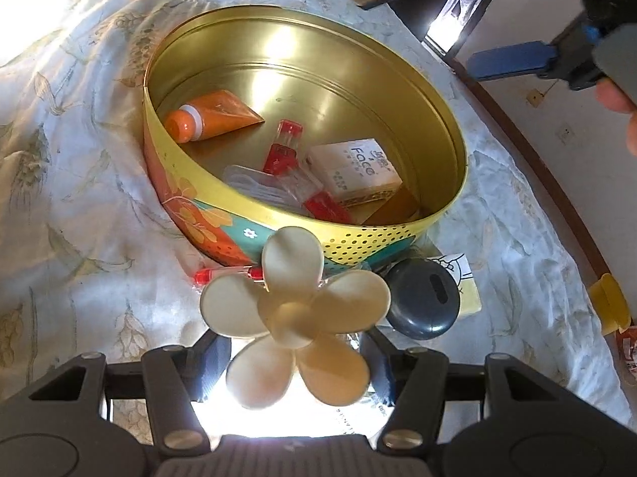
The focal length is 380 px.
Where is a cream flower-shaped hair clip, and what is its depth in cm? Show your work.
Pixel: (293, 319)
Opposite edges: (204, 319), (384, 314)
Apparent span = √((384 - 204)² + (319 - 314)²) = 180 px
Real span ≈ 6.5 cm
Depth = focal length · real span / apparent span = 380 · 6.5 / 180 = 13.7 cm
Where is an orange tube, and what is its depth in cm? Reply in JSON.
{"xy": [218, 112], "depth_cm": 30.1}
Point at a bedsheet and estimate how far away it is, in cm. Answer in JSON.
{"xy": [39, 249], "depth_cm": 20.1}
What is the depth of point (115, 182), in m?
0.25
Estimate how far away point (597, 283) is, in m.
1.04
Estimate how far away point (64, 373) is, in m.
0.08
